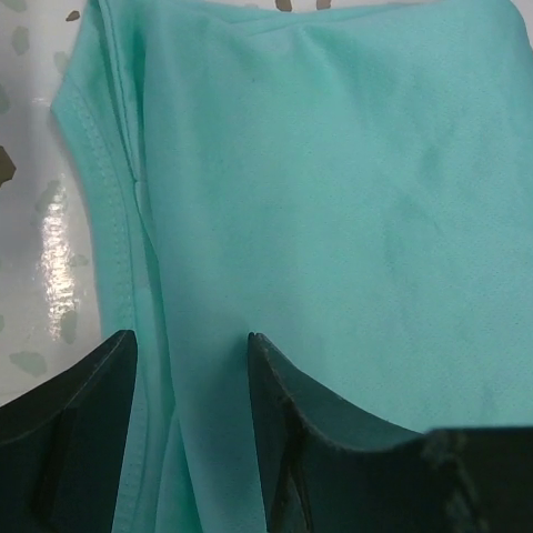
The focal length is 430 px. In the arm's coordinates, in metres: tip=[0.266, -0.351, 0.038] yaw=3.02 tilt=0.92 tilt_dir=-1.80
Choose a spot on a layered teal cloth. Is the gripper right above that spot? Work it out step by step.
Layered teal cloth: at (332, 182)
Where the gripper would land: (187, 338)
Offset right in the picture: about 0.060 m
Offset up in the picture: about 0.063 m
Picture right, in the arm's axes = (cos(yaw), sin(yaw)) = (cos(3.02), sin(3.02)) = (-0.993, 0.121)
Picture up, in the arm's axes = (-sin(yaw), cos(yaw)) = (-0.121, -0.993)
Move = offset right * picture right + offset up * picture up = 0.060 * (-0.993, 0.121) + 0.063 * (-0.121, -0.993) = (-0.067, -0.055) m
New position = tip + move = (0.266, -0.351) + (-0.067, -0.055) = (0.199, -0.406) m
Distance to move = sqrt((-0.067)^2 + (-0.055)^2) = 0.087 m
Lined up (within 0.02 m)? 0.087 >= 0.02, so no
